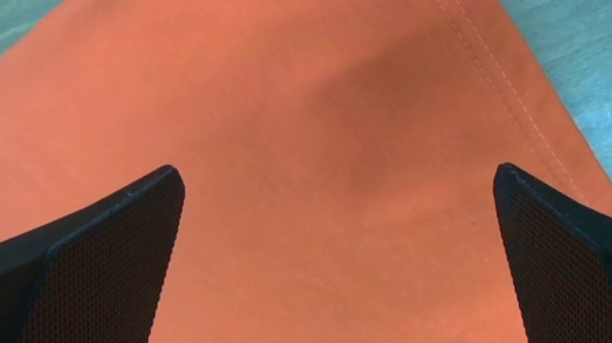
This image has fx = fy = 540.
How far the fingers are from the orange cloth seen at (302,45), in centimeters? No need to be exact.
8 cm.
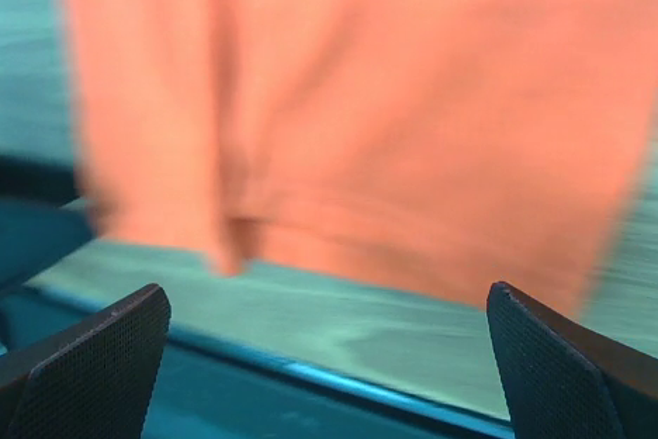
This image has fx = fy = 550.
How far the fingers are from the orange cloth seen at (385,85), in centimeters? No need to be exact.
7 cm.
